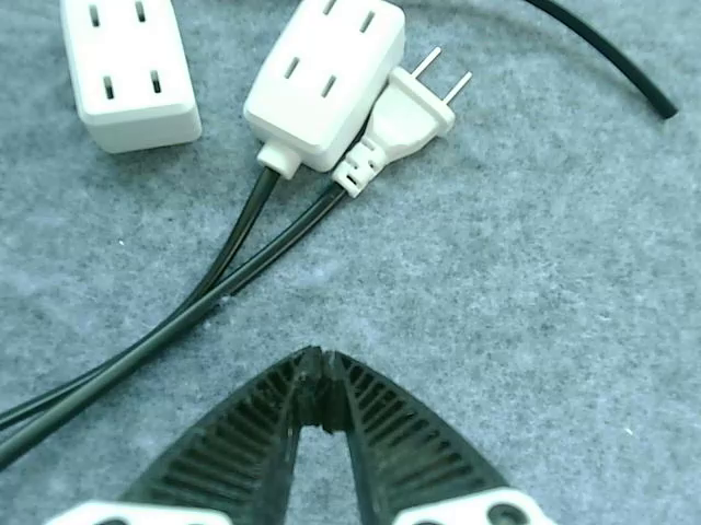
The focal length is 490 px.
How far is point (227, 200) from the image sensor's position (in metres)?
0.162

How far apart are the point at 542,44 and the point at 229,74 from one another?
0.370 ft

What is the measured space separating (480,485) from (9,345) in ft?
0.461

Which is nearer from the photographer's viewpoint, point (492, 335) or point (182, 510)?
point (182, 510)

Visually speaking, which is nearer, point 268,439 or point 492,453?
point 268,439

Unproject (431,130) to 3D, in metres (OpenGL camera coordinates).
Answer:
(0.021, 0.043, -0.160)

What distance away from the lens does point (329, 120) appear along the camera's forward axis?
0.494 ft

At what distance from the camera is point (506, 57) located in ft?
0.590

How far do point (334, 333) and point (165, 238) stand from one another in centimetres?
6.2

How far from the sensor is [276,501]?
88 millimetres

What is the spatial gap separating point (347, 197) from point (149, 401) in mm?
88

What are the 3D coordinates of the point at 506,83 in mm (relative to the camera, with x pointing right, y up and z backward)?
(51, 64, -178)

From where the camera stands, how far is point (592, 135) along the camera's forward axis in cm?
17.9

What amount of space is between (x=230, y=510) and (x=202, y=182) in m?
0.112

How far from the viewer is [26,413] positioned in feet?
0.449

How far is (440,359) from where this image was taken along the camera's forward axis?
0.159 metres

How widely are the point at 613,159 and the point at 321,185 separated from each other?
10.6cm

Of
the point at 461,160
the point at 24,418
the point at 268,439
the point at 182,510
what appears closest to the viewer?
the point at 182,510

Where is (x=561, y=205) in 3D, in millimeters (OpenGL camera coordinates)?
(69, 20, -173)

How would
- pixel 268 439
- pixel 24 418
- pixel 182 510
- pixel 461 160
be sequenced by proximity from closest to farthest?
pixel 182 510 → pixel 268 439 → pixel 24 418 → pixel 461 160

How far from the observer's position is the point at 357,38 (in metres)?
0.155

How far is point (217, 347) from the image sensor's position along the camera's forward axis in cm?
15.3
